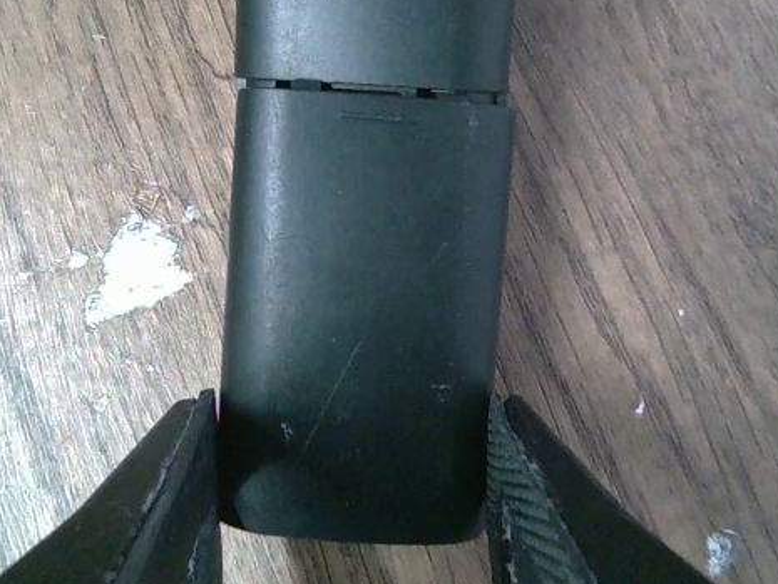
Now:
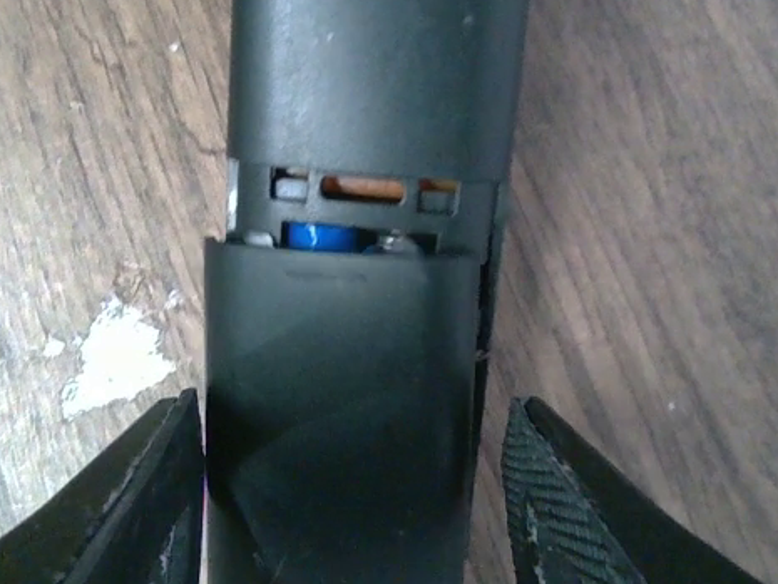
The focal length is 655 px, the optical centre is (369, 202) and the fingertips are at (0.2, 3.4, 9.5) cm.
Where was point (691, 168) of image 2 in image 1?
[696, 83]
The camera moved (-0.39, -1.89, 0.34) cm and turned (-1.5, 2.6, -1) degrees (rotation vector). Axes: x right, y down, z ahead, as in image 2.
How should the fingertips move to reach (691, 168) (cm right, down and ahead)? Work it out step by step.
Same point in image 1: (696, 83)
Lens distortion: small
Corrected for the turn = (696, 83) rotated by (1.5, -2.6, 1) degrees = (663, 73)
Shift in y = 73 - 168 = -95 px
Pixels from centre = 73 - 202 = -129 px
Depth = (focal length * move down - pixels from centre * move ahead) / shift = (655 * (-1.89) - (-129) * 0.34) / (-95) = (-1237.95 - (-43.86)) / (-95) = -1194.09 / (-95) = 12.6 cm
Right of the camera = (x - centre x) * depth / focal length = (691 - 369) * 12.6 / 655 = 6.2 cm
Down from the camera = (y - centre y) * depth / focal length = (168 - 202) * 12.6 / 655 = -0.7 cm
From the fingertips = (right, down, depth) - fingertips = (6.2, -0.7, 12.6) - (0.2, 3.4, 9.5) = (6.0, -4.1, 3.1) cm
Would closing now pinch that exact spot? no
